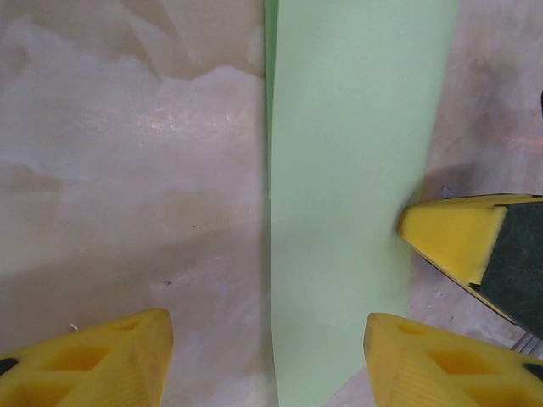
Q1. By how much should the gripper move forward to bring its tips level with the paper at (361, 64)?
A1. 6.3 cm

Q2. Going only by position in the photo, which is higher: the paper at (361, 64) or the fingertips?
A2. the paper at (361, 64)

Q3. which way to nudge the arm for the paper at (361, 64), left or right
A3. right

